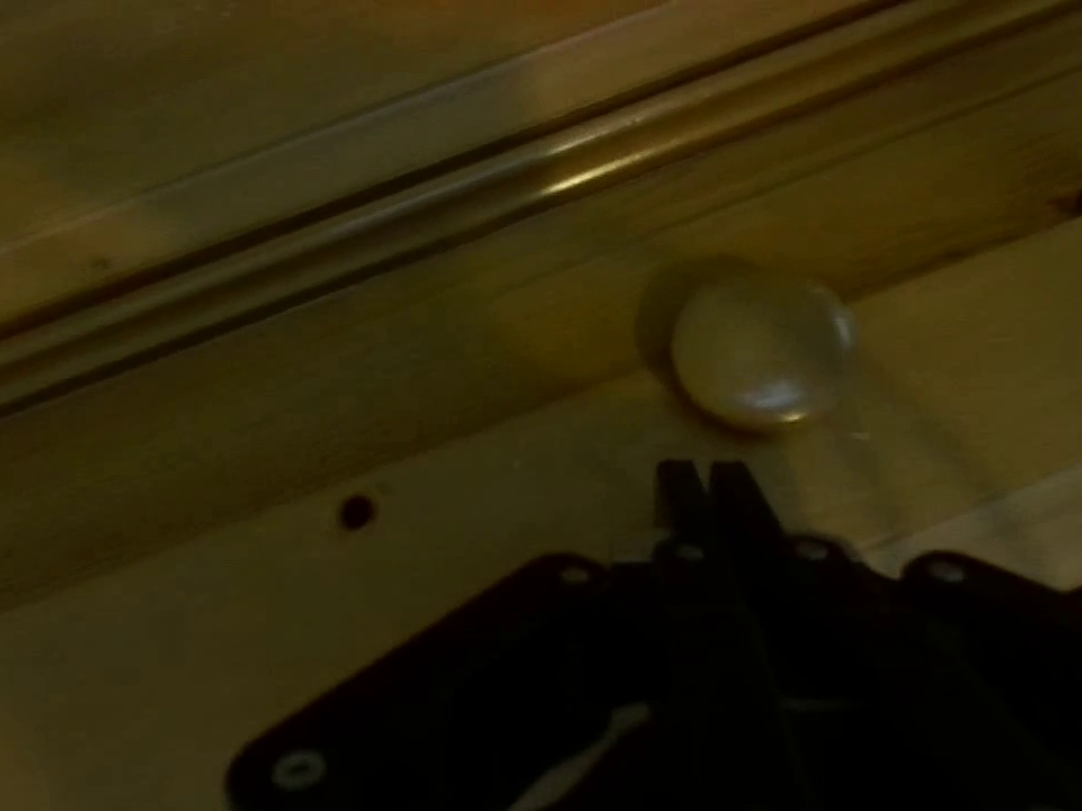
* **the round wooden knob depth:** 21.9 cm.
* **width of the round wooden knob in scene:** 4.6 cm.
